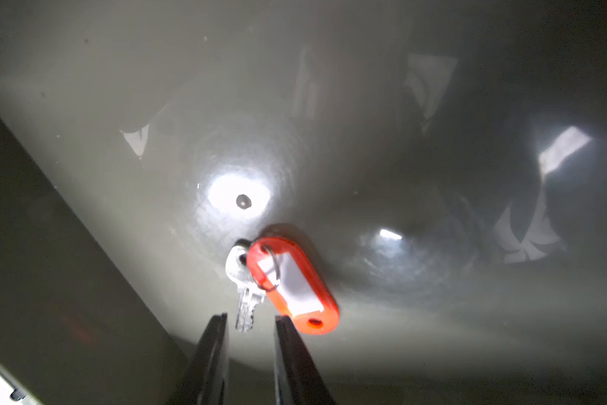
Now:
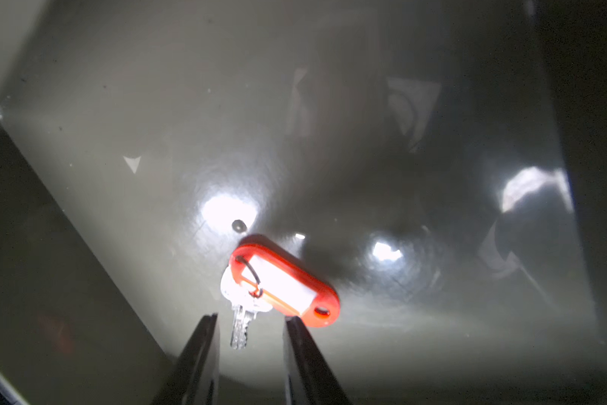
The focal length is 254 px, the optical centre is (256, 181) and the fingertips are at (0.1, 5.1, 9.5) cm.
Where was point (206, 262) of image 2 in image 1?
[208, 241]
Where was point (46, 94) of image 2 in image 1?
[25, 57]
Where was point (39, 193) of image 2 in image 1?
[27, 168]
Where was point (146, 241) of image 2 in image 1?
[145, 219]
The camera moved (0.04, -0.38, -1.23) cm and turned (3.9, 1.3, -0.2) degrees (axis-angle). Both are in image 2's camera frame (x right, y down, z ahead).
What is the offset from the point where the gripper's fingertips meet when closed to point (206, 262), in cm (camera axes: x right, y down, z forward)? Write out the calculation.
In image 1: (208, 241)
Lens distortion: small
Without the rotation = (208, 241) rotated by (-3.9, -1.3, 0.2) degrees = (201, 260)
Shift in x = 201 - 206 = -5 px, too small to triangulate
Depth by eye ≈ 11.6 cm
Right of the camera ≈ -2.3 cm
Down from the camera ≈ 3.4 cm
From the fingertips = (right, down, depth) - fingertips = (-2.3, 3.4, 11.6) - (0.1, 5.1, 9.5) = (-2.4, -1.7, 2.1) cm
Between the fingers? no
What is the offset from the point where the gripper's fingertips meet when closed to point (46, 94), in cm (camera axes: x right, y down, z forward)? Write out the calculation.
In image 1: (25, 57)
Lens distortion: small
Without the rotation = (25, 57) rotated by (-3.9, -1.3, 0.2) degrees = (22, 75)
Shift in x = 22 - 46 = -24 px
Pixels from centre = 22 - 256 = -234 px
Depth = (focal length * move right - pixels from centre * move ahead) / shift = (254 * 0.04 - (-234) * (-1.23)) / (-24) = (10.16 - 287.82) / (-24) = -277.66 / (-24) = 11.6 cm
Right of the camera ≈ -9.6 cm
Down from the camera ≈ -3.7 cm
From the fingertips = (right, down, depth) - fingertips = (-9.6, -3.7, 11.6) - (0.1, 5.1, 9.5) = (-9.7, -8.8, 2.1) cm
Between the fingers? no
